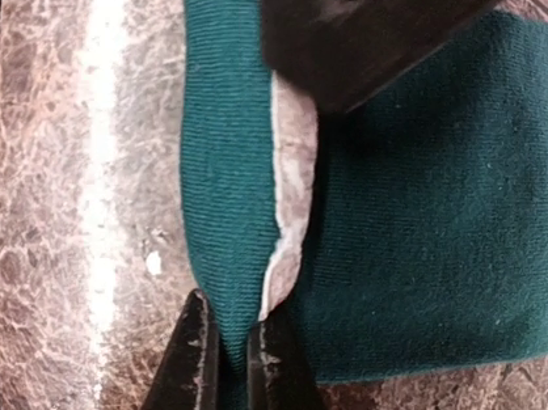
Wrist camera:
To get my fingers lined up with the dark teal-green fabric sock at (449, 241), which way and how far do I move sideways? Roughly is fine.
Something like 2 inches to the right.
